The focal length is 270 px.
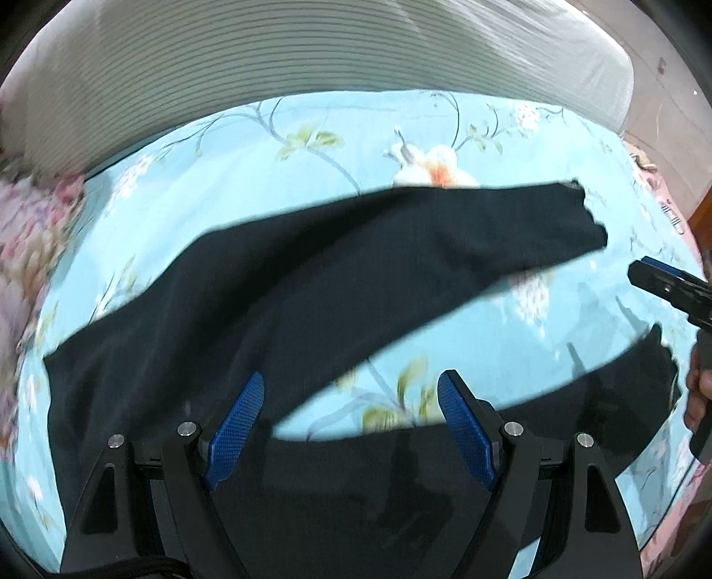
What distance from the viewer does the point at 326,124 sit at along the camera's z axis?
27.1cm

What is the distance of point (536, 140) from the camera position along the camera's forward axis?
26.5 centimetres

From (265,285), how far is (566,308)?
25.0 centimetres

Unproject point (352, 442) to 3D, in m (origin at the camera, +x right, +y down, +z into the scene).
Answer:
(0.000, 0.094, 0.162)

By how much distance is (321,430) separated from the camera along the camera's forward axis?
0.167m

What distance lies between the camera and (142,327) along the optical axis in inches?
6.81

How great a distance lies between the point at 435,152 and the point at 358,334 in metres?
0.206

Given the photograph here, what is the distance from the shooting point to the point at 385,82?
27.1 cm

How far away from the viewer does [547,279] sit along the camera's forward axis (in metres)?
0.202

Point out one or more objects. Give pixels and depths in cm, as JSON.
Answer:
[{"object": "dark pants", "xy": [311, 285], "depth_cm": 19.2}, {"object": "blue floral bed sheet", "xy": [213, 147], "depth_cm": 25.9}]

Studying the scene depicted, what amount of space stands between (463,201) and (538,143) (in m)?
0.194

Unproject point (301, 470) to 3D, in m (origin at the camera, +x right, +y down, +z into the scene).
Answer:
(-0.033, 0.112, 0.152)

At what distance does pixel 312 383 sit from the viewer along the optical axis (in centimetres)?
17.4

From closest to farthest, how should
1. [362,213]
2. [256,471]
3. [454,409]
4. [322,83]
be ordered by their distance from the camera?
[454,409], [256,471], [362,213], [322,83]

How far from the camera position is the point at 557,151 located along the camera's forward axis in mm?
262

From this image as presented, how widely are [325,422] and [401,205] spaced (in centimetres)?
17.7

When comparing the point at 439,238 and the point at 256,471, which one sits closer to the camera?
the point at 256,471
